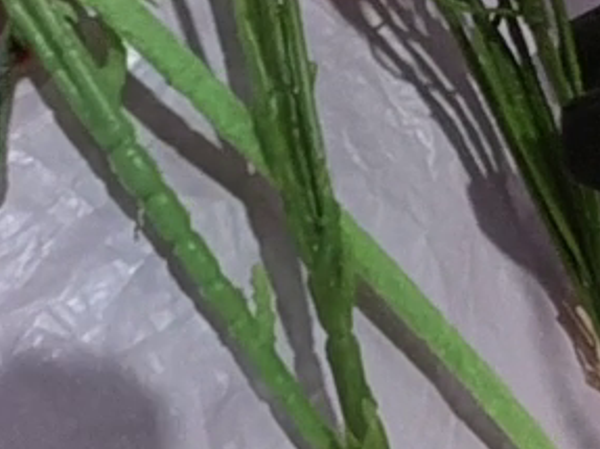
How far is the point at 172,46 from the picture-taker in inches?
4.62

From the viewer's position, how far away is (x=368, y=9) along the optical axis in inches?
6.35

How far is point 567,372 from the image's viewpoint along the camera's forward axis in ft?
0.543

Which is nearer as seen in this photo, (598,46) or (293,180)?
(293,180)

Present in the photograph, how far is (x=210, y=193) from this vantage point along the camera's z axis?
0.449ft

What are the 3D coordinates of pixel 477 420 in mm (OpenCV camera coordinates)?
(40, 44, 153)

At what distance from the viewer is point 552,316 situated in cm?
16.6

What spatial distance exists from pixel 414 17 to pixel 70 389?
11.5 centimetres

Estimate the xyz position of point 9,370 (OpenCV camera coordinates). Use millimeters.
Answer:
(-51, 26, 117)

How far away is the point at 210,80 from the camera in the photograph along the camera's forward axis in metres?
0.120

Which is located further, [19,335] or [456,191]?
[456,191]

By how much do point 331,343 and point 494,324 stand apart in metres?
0.052

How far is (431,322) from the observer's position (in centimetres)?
13.9

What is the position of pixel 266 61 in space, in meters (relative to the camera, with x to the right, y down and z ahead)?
(-0.006, -0.028, 0.121)

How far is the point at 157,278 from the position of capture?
0.429 feet

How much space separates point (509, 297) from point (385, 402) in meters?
0.041

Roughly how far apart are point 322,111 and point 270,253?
0.111 ft

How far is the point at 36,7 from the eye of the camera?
4.43 inches

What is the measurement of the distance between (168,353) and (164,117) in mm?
45

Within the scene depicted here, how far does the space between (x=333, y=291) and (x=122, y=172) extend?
0.138 feet

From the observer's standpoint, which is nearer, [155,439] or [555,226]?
[155,439]
